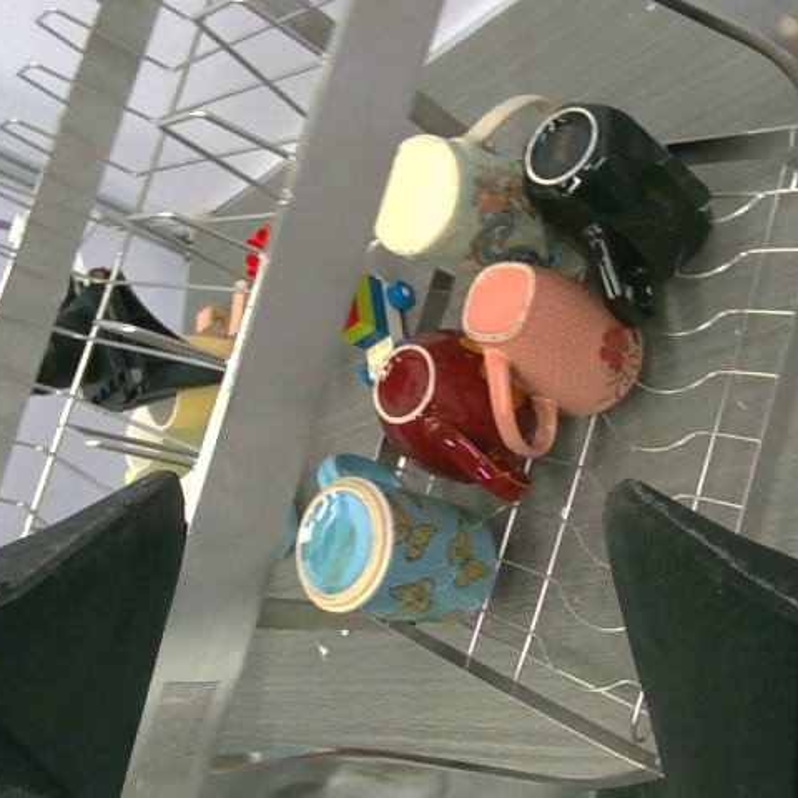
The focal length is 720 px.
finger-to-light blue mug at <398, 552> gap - 28.2cm.
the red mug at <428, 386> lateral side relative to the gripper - Right.
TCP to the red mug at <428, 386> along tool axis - 23.2cm.
